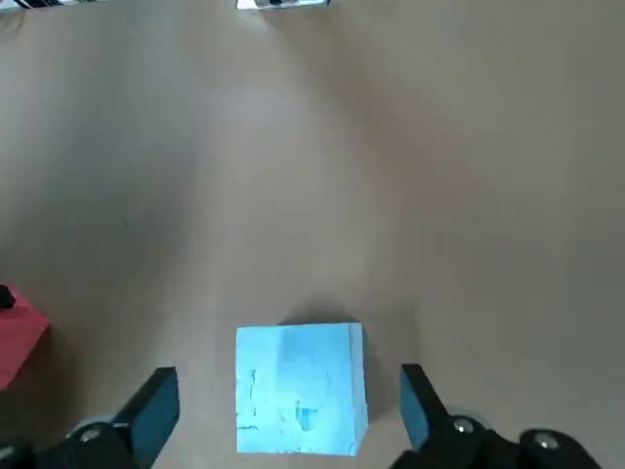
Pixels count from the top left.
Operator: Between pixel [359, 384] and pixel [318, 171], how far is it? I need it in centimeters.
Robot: 14.3 cm
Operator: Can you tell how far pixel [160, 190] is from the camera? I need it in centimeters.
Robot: 29.7 cm
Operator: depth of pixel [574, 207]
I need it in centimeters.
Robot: 22.4 cm
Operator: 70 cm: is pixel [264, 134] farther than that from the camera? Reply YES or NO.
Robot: NO
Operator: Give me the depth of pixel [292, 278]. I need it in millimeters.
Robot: 254 mm
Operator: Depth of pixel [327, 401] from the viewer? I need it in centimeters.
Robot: 17.2 cm
